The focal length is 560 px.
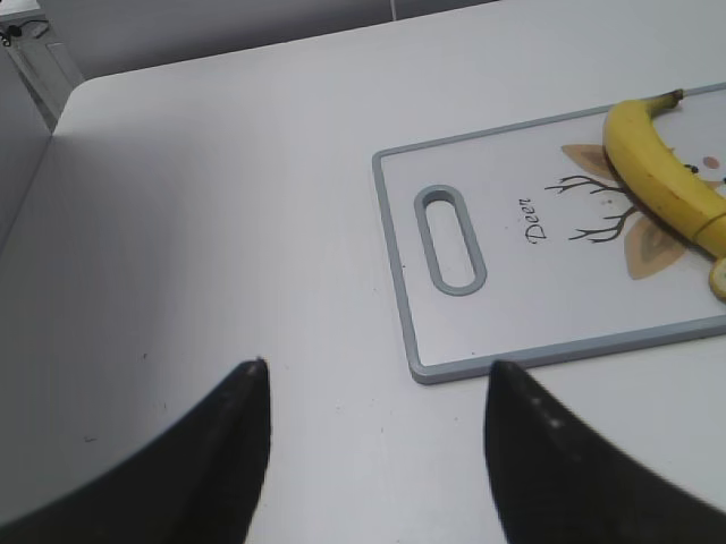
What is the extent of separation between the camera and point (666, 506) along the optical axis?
6.8 centimetres

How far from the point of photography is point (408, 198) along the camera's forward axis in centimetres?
44.0

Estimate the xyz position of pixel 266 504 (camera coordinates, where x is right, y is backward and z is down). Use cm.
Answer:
(-5.5, -31.8, 14.3)

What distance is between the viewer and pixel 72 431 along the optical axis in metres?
0.367

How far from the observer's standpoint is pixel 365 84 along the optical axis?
1.811 feet

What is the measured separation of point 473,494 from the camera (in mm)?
304

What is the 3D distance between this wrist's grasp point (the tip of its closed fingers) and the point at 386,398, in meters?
0.233

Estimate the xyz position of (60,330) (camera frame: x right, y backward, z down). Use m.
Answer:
(-0.226, -0.420, 0.058)

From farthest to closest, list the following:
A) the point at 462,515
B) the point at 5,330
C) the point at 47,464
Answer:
the point at 5,330 → the point at 47,464 → the point at 462,515

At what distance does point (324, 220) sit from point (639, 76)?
30.6 cm

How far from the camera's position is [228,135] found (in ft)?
1.755

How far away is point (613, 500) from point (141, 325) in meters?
0.393

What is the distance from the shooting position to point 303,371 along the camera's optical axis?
36.6 cm

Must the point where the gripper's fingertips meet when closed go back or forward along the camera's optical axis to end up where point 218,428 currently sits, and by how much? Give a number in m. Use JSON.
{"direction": "back", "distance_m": 0.032}

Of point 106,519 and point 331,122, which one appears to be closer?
point 106,519

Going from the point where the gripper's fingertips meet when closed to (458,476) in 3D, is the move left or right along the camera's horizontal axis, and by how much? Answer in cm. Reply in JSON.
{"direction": "right", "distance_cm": 5.1}

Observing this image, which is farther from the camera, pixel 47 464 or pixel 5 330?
pixel 5 330

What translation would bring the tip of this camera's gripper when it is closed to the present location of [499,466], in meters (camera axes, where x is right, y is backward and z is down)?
(0.024, 0.012, 0.009)

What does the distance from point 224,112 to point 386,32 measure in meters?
0.196

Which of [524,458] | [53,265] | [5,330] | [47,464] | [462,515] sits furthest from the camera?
[53,265]

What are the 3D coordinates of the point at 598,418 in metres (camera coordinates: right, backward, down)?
(0.133, -0.319, 0.094)

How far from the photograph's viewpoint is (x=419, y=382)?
0.347 meters

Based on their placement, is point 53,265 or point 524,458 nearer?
point 524,458

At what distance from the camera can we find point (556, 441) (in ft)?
0.278

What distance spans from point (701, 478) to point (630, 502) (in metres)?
0.279

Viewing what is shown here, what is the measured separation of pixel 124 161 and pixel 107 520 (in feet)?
1.722

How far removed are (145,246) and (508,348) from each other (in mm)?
299
